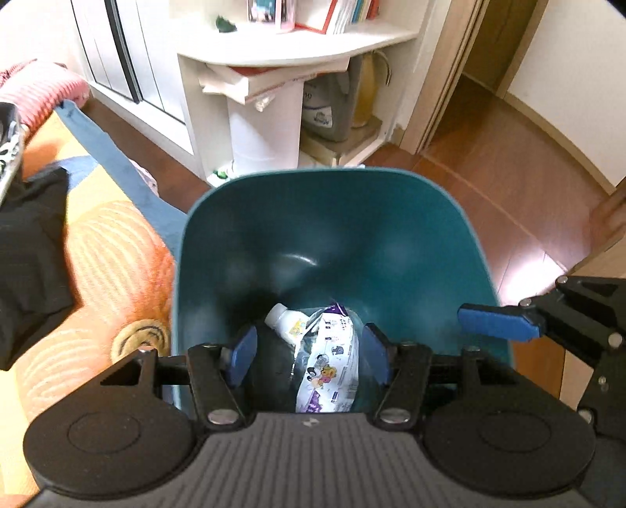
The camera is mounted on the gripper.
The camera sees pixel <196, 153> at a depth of 69.8 cm.
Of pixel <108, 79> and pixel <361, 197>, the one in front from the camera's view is pixel <361, 197>.
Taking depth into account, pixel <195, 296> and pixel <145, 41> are 82.4 cm apart.
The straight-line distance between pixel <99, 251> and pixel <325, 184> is 22.8 cm.
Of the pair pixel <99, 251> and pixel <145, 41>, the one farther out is pixel <145, 41>.
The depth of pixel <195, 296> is 19.6 cm.
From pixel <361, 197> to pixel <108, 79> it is 126.2 cm.
